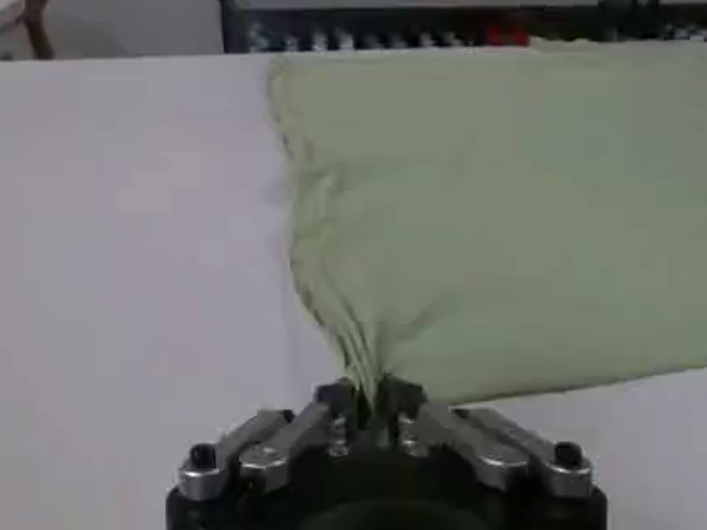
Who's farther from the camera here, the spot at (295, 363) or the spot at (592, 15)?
The spot at (592, 15) is the more distant one.

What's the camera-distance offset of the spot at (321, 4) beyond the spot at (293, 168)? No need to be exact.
My estimate is 85 cm.

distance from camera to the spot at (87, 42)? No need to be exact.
About 176 cm.

